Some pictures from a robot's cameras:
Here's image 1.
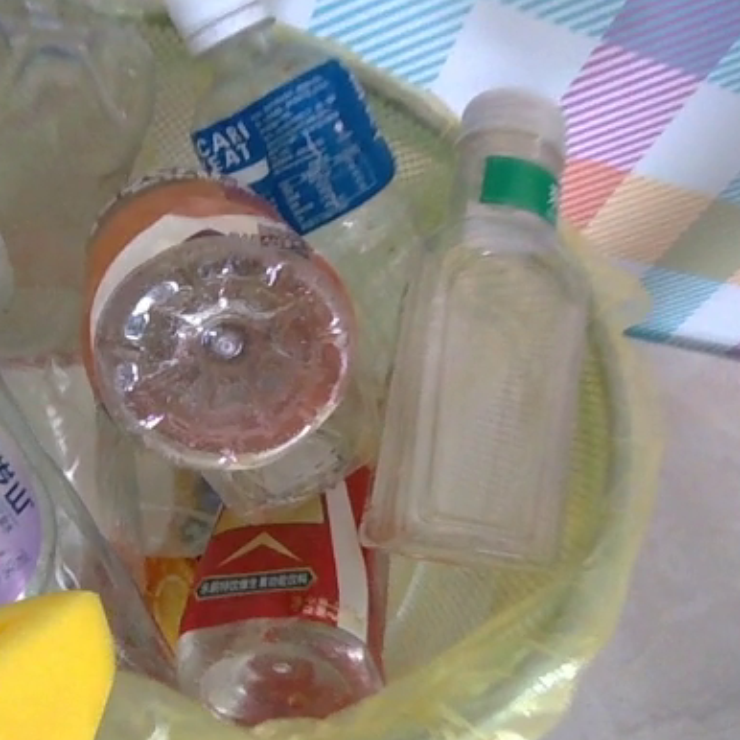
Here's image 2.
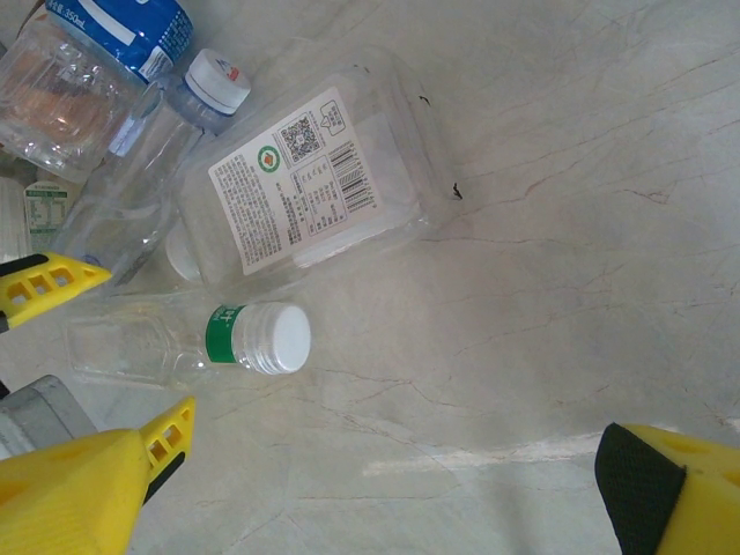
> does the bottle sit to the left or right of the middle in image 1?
right
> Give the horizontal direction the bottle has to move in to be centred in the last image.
right
